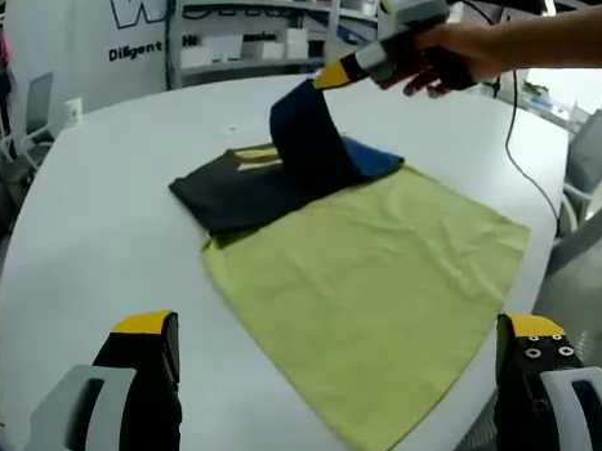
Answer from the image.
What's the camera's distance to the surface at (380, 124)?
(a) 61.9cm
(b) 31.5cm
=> a
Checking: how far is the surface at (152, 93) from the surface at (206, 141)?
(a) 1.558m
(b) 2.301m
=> b
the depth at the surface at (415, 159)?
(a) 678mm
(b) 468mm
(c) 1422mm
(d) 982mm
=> b
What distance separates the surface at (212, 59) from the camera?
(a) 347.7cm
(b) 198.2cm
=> b
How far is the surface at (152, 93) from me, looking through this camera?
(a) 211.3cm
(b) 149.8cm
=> a
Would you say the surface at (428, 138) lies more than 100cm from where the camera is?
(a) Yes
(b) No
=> b
